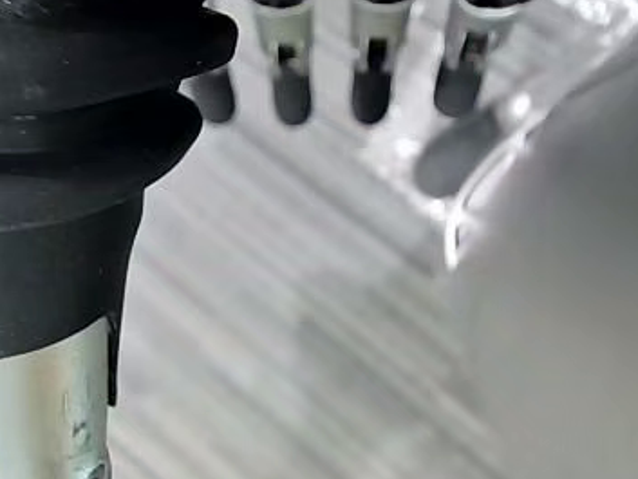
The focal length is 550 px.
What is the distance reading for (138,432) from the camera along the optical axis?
2.338 ft

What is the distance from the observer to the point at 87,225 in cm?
6.3

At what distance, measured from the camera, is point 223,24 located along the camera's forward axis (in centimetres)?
6.0

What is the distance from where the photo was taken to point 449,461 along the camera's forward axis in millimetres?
645

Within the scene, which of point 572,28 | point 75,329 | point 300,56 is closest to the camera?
point 75,329

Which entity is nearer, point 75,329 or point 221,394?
point 75,329

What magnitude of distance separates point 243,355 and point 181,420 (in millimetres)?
123

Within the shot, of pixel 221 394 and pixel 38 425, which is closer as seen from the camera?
pixel 38 425

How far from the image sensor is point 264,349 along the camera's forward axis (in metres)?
0.660

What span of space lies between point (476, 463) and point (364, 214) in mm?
307

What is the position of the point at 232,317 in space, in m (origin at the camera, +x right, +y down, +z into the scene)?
(-0.104, 0.093, 0.660)

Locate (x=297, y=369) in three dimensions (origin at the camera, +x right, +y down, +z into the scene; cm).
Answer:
(-2.6, 15.3, 65.7)

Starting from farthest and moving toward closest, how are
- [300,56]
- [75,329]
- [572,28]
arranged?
[572,28] → [300,56] → [75,329]

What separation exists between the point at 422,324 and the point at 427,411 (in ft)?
0.331

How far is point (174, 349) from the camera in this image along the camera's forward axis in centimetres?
68.2

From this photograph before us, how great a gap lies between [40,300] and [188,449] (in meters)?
0.701

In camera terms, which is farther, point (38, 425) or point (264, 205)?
point (264, 205)

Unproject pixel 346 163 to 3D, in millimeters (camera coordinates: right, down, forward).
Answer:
(30, -84, 602)

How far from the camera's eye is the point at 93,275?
0.069 m

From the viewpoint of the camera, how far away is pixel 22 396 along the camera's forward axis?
2.87 inches

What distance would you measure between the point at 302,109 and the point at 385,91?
2.7cm

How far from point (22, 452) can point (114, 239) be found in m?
0.036

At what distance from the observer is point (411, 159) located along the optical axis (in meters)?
0.591
